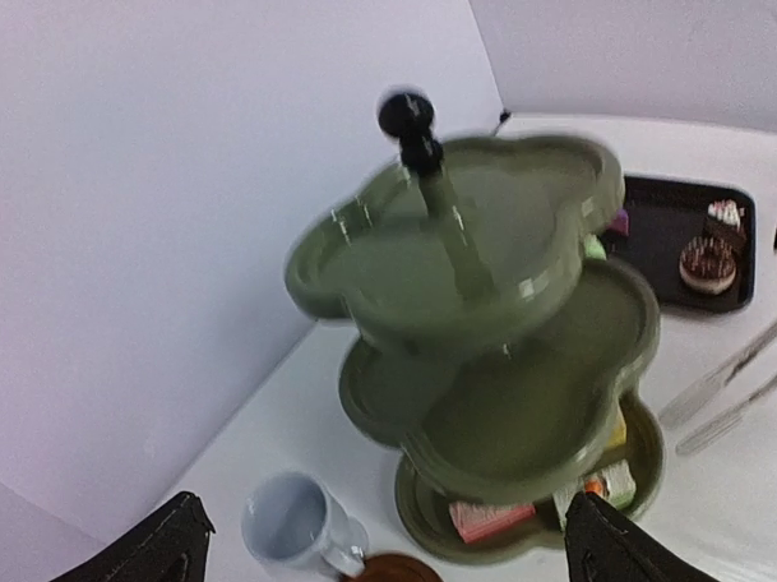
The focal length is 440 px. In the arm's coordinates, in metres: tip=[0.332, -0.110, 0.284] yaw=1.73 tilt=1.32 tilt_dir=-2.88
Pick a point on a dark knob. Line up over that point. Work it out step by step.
Dark knob: at (406, 111)
Spot straight below the gripper: below the picture
Offset right in the picture ≈ 0.022 m
Offset up in the picture ≈ 0.177 m
Picture right, in the arm's axes = (cos(yaw), sin(yaw)) = (cos(1.73), sin(1.73)) = (-0.159, 0.987)
Picture up, in the arm's axes = (-sin(yaw), cos(yaw)) = (-0.987, -0.159)
Move = offset right * picture right + offset up * picture up = 0.022 * (-0.159, 0.987) + 0.177 * (-0.987, -0.159) = (-0.178, -0.006) m
Goal = tip + move = (0.332, -0.110) + (-0.178, -0.006) = (0.154, -0.116) m
Length of the move = sqrt((-0.178)^2 + (-0.006)^2) = 0.178 m
Already lined up (within 0.02 m)? 0.178 >= 0.02, so no
